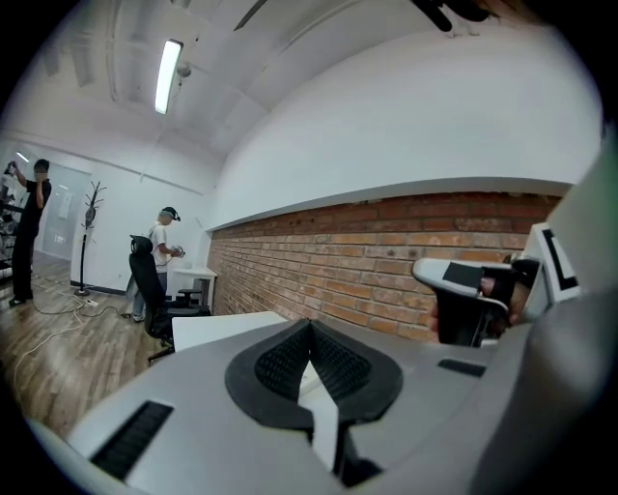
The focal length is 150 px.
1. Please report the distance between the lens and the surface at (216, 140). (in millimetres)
It's 2208 mm away.
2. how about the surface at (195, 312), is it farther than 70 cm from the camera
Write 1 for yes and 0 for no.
1
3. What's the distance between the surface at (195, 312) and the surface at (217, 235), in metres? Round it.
Somewhere around 1.71 m.
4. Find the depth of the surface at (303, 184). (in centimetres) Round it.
About 77 cm.
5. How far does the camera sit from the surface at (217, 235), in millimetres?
2254 mm.
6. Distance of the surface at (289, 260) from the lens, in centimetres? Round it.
It's roughly 94 cm from the lens.
